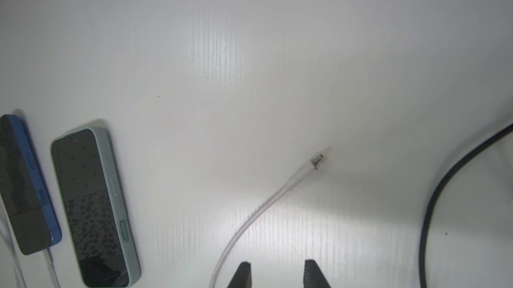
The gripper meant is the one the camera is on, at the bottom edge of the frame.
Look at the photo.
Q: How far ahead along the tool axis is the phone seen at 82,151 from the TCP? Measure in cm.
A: 11.7 centimeters
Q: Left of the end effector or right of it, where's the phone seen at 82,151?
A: Left
